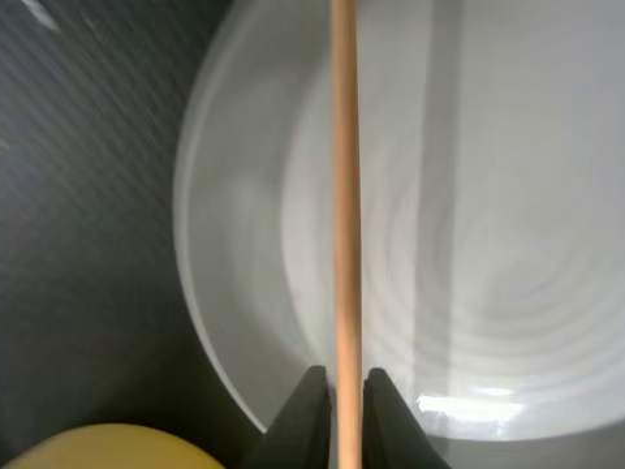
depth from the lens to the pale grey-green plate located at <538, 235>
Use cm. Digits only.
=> 11.5
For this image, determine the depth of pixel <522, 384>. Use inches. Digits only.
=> 5.1
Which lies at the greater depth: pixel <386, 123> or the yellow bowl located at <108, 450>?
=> yellow bowl located at <108, 450>
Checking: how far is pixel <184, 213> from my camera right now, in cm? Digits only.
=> 12.8
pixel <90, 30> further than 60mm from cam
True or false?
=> True
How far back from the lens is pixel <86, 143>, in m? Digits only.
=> 0.127
